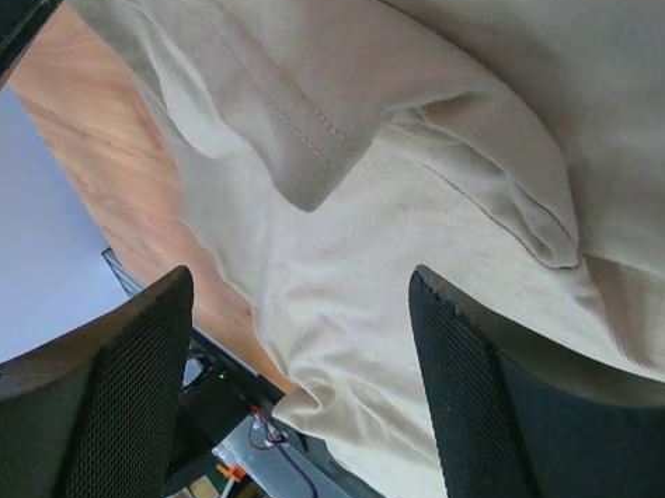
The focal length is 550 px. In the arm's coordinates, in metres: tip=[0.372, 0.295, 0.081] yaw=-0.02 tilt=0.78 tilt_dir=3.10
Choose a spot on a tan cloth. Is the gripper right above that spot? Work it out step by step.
Tan cloth: pixel (516, 112)
Spot straight below the gripper: (434, 164)
Gap right in the picture ~ 0.024 m
Gap up in the picture ~ 0.043 m
Picture right, in the arm's axes = (cos(yaw), sin(yaw)) = (cos(-0.02), sin(-0.02)) = (1.000, -0.020)
Picture up, in the arm's axes = (-sin(yaw), cos(yaw)) = (0.020, 1.000)
Move = gap right * picture right + gap up * picture up = 0.024 * (1.000, -0.020) + 0.043 * (0.020, 1.000) = (0.025, 0.043) m
New position = tip + move = (0.372, 0.295) + (0.025, 0.043) = (0.397, 0.338) m
Distance to move = sqrt(0.025**2 + 0.043**2) = 0.050 m
Lined up (within 0.02 m)? 0.050 >= 0.02, so no
